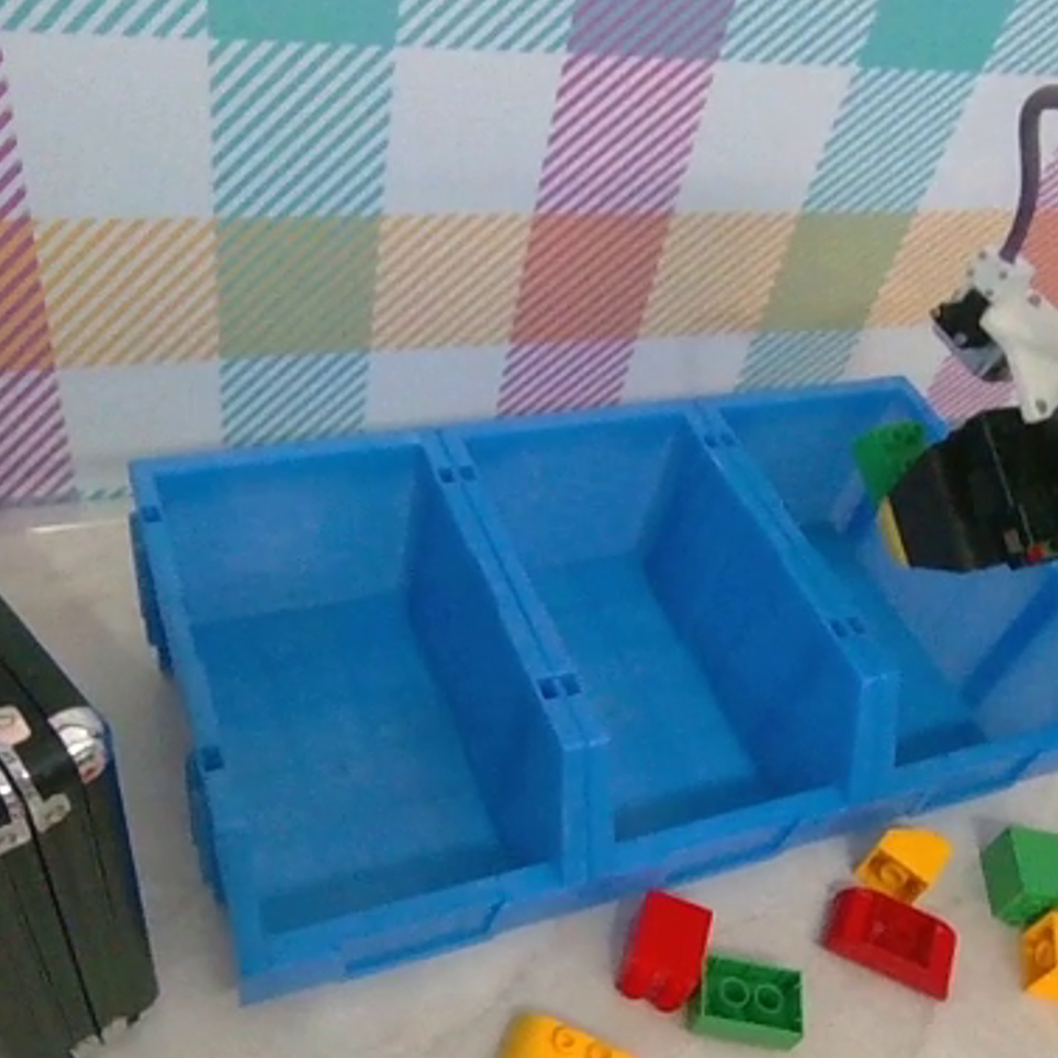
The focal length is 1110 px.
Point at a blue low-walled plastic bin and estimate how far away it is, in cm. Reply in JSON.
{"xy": [397, 913], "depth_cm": 45.6}
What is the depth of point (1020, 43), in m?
0.629
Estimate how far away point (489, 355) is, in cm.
68.3
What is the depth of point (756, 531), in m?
0.563
